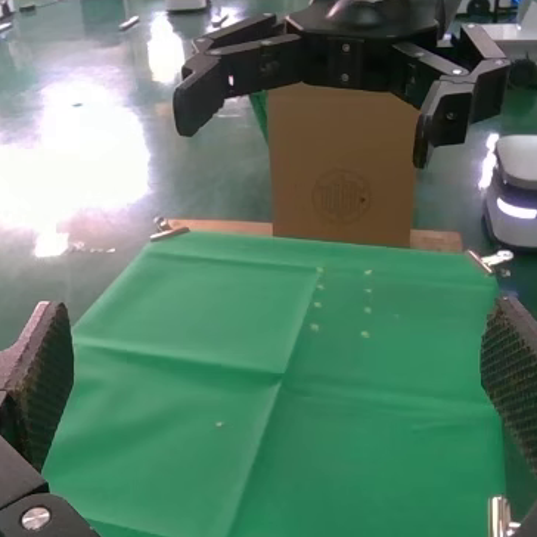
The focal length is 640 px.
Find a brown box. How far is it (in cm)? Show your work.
Position in the image: (340, 130)
Opposite edges: (270, 159), (414, 170)
Apparent span = √((414 − 270)² + (170 − 159)²) = 144 px
True span ≈ 37.9 cm
Distance from the camera = focal length × true span / apparent span = 640 × 37.9 / 144 = 168.4 cm
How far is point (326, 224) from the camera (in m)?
1.808
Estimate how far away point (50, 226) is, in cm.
259.9
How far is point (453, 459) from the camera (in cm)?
71.9
